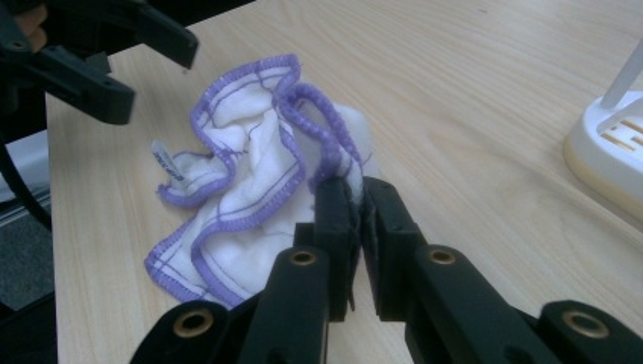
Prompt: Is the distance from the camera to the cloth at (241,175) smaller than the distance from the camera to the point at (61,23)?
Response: Yes.

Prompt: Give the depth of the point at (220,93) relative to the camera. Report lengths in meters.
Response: Roughly 0.196 m.

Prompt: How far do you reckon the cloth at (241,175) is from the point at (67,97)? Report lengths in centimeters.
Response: Roughly 8.9 cm.

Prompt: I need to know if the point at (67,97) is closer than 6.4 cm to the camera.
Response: No.

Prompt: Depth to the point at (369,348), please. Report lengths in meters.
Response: Roughly 0.147 m.

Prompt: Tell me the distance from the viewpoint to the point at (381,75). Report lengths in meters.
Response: Roughly 0.264 m.

